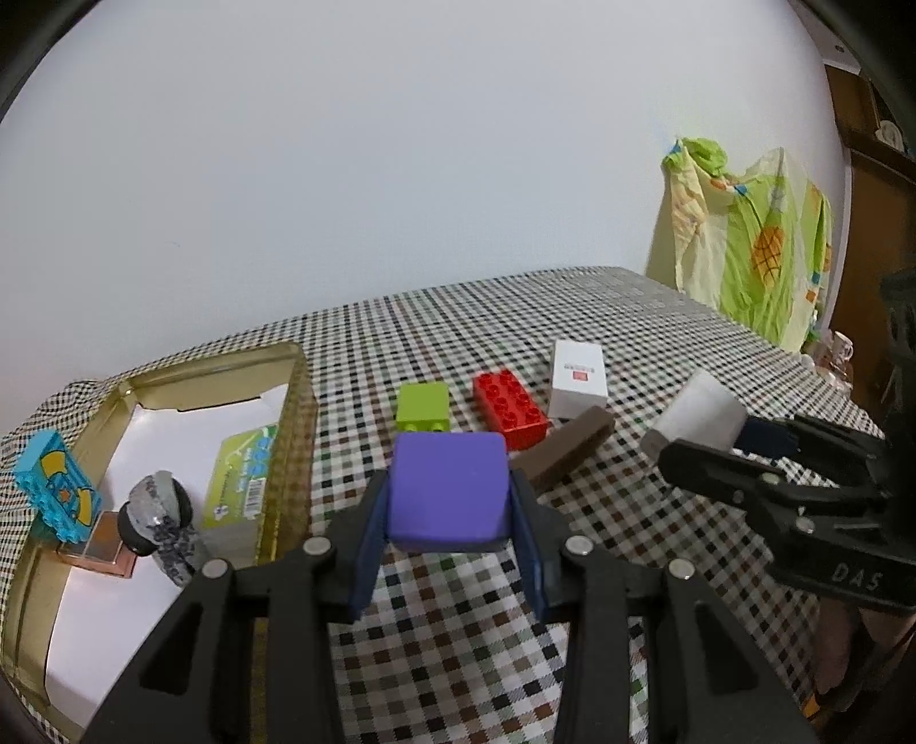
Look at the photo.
Could you tell me the width of the purple block seen at (450, 481)? Tell me briefly.
Something like 35 mm.
Where along the depth axis is the purple block seen at (450, 481), counting from the camera? Answer in a sentence.
It's 102 mm away.
Calculate the distance from the gold tin tray seen at (240, 375) to the purple block seen at (450, 481). Answer in a sentence.
My estimate is 194 mm.
